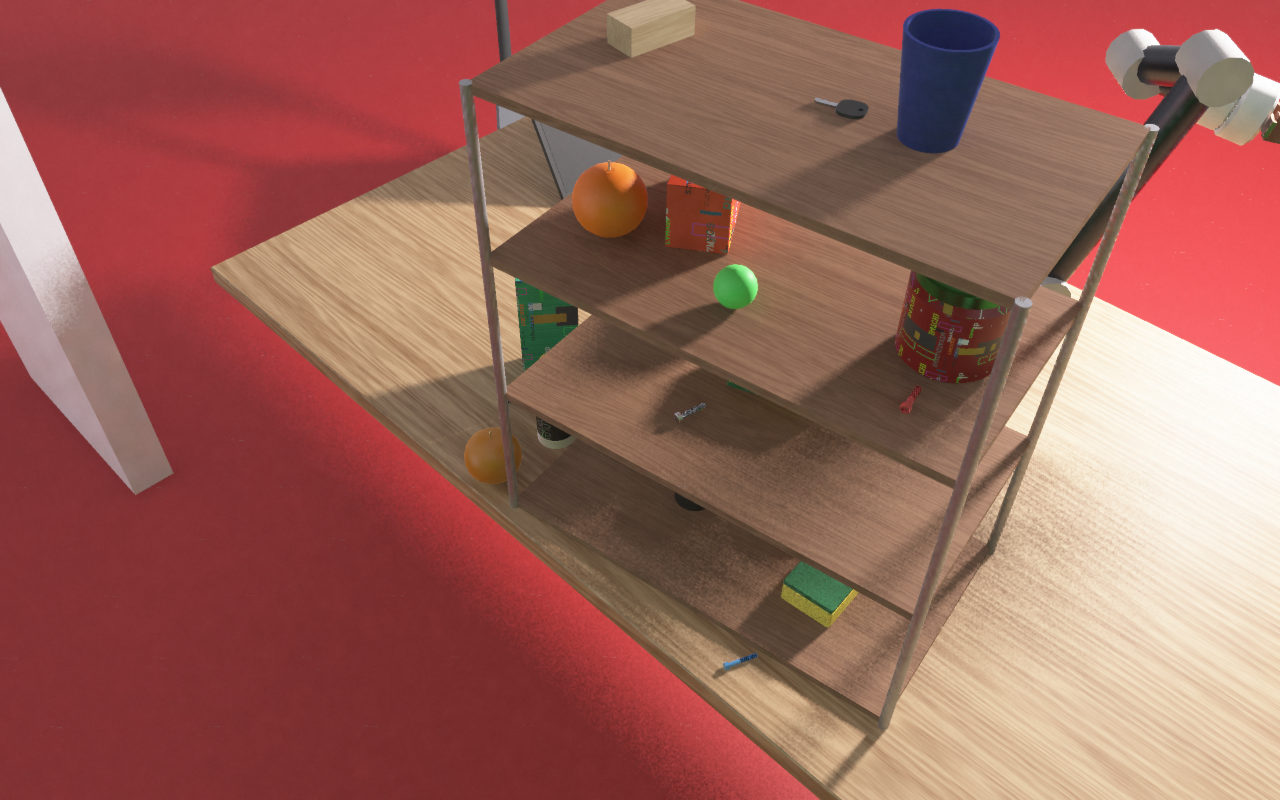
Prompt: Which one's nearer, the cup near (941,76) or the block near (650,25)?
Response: cup

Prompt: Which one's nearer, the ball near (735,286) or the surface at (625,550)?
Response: ball near (735,286)

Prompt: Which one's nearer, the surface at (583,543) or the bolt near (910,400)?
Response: bolt near (910,400)

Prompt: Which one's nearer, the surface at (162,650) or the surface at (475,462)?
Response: surface at (475,462)

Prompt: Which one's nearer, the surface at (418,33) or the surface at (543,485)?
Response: surface at (543,485)

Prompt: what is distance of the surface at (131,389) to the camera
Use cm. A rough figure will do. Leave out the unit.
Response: 205

